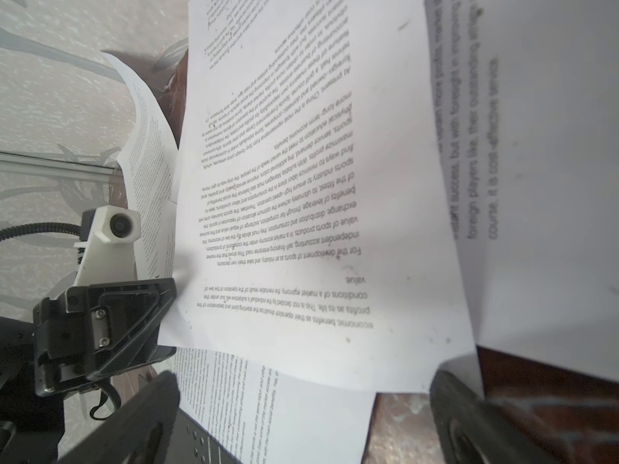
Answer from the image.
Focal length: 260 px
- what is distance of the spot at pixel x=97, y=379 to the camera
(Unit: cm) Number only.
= 18.4
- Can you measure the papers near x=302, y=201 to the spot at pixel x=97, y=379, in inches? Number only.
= 7.6
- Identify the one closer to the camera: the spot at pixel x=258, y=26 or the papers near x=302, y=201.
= papers near x=302, y=201
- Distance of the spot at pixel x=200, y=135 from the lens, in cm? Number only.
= 23.4
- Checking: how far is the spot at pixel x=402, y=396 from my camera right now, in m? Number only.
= 0.107
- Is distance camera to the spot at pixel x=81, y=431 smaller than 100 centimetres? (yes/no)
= Yes
